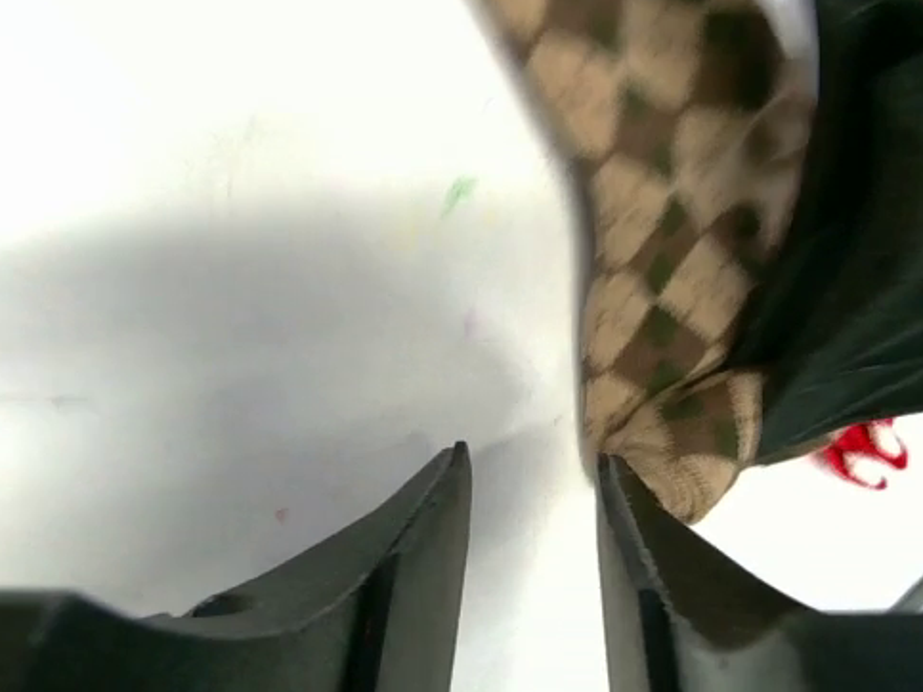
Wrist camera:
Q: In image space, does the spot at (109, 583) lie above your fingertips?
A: No
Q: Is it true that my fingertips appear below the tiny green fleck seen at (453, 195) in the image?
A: Yes
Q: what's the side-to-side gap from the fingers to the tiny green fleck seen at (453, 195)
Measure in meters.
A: Left: 0.019 m
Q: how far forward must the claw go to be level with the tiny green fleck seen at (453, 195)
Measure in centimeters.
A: 5.8 cm
